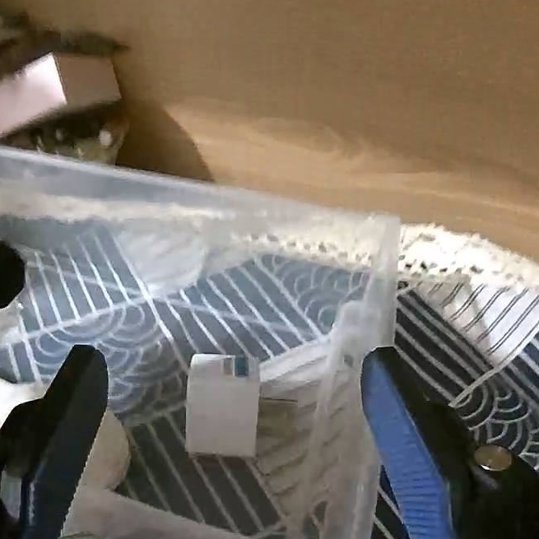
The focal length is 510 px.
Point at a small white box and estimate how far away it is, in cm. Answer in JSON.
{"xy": [220, 384], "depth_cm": 19.7}
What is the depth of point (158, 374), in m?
0.246
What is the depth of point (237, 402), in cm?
19.7
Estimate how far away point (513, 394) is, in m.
0.229
